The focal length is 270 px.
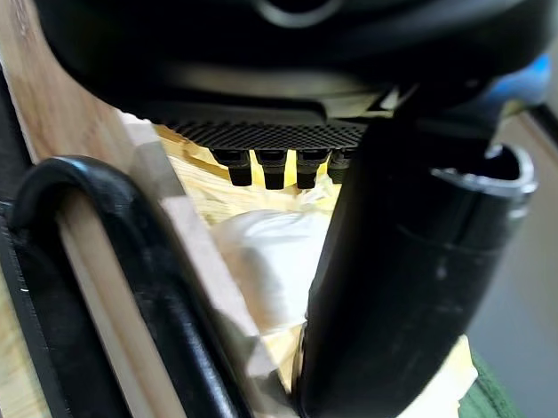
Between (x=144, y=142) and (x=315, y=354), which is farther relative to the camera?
(x=144, y=142)

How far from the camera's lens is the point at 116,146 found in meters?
0.11

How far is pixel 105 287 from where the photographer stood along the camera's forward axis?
99 millimetres

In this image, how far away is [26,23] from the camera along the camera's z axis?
0.14 metres

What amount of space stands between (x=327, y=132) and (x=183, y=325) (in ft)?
0.22

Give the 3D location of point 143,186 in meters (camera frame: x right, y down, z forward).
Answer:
(-0.047, -0.008, 0.098)

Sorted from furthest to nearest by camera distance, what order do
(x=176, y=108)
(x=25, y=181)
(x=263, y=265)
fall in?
(x=263, y=265) → (x=25, y=181) → (x=176, y=108)

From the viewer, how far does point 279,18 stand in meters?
0.04

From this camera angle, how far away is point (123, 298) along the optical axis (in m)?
0.09

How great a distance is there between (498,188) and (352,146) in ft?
0.15

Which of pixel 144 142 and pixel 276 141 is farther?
pixel 144 142

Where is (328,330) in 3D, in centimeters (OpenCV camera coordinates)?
(1.1, 2.8, 6.0)

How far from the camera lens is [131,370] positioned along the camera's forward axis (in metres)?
0.09

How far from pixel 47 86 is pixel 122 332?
12.5 cm

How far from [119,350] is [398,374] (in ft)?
0.30

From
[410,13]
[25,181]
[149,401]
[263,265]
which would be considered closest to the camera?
[410,13]

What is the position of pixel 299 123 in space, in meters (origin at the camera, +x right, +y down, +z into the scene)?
(0.005, -0.020, 0.063)

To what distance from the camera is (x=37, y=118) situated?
0.14 metres

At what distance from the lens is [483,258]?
0.148ft

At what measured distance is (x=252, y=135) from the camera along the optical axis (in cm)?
7.4

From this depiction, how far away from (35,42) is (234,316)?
0.551ft

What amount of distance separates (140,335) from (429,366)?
0.263 ft
